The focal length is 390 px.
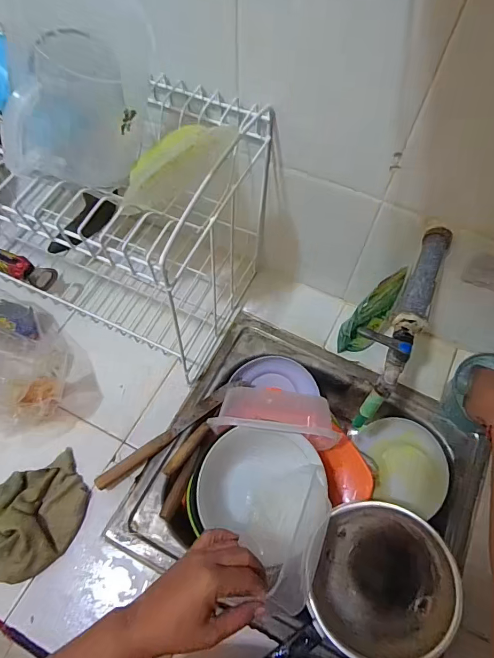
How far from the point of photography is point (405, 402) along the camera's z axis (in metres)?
0.63

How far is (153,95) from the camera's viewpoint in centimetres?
50.5

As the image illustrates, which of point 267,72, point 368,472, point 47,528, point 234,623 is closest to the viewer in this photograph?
point 234,623

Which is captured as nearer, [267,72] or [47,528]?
[267,72]

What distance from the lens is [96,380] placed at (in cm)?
62.3

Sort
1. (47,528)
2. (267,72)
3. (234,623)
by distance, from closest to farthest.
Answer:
1. (234,623)
2. (267,72)
3. (47,528)

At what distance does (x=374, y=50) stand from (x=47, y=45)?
0.32 metres

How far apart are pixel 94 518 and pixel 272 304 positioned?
17.10 inches

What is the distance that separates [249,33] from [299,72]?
6.1 centimetres

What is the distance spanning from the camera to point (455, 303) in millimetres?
654

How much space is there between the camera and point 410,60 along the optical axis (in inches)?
14.70

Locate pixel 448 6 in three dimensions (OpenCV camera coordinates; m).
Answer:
(0.161, -0.256, 0.332)

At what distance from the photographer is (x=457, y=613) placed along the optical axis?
1.368 feet

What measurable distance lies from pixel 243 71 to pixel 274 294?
1.155 ft

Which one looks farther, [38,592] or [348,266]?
[348,266]

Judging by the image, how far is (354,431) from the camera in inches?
25.58

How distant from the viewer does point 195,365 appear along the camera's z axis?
2.066ft

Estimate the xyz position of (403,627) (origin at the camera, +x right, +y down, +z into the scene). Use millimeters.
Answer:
(199, 380, 472)

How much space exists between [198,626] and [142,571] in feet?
0.64

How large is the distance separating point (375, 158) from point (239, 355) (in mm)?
344

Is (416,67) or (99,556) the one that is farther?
(99,556)

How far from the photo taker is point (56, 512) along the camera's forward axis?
0.51 meters

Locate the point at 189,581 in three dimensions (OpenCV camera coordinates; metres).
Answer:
(-0.053, 0.234, 0.349)
